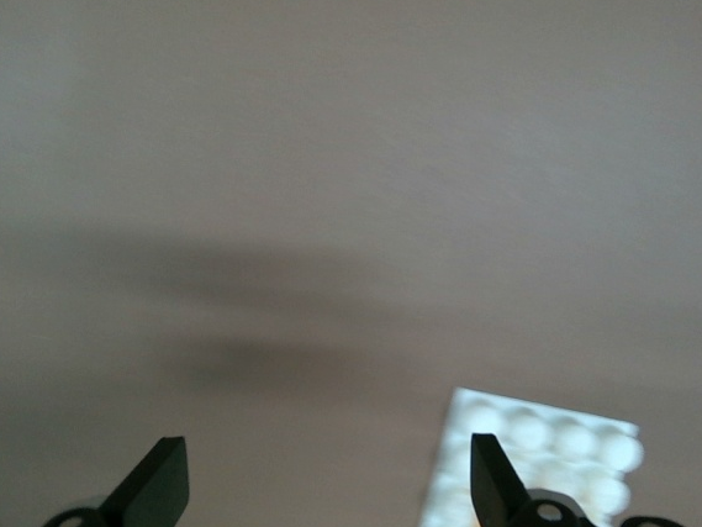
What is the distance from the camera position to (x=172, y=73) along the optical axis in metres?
0.305

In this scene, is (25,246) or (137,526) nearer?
(137,526)

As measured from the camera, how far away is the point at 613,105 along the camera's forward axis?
1.011 feet

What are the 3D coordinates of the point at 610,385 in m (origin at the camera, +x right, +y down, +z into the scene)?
(0.182, 0.086, 0.330)

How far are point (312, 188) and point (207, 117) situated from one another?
0.081 meters

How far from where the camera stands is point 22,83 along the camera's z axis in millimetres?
305

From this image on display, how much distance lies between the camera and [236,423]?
0.332 m

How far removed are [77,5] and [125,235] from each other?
145 mm

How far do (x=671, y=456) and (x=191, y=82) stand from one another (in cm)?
42.0

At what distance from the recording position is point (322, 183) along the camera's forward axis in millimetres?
314

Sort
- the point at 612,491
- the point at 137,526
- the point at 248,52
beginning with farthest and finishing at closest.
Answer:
1. the point at 612,491
2. the point at 248,52
3. the point at 137,526

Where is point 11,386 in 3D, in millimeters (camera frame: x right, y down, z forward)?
(-231, 84, 328)

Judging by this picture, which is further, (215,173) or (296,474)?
(296,474)

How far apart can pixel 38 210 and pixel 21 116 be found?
6.0cm

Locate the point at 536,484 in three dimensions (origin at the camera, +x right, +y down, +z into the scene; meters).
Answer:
(0.128, 0.153, 0.326)

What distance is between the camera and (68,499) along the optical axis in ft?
1.108

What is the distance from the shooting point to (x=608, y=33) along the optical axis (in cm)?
30.3

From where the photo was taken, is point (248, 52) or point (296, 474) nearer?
point (248, 52)

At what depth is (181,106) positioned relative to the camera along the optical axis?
30.8 centimetres

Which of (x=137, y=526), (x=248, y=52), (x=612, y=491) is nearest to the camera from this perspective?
(x=137, y=526)

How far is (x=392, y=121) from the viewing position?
0.309 meters

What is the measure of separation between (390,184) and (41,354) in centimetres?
26.2

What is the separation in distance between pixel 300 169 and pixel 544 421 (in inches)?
9.43
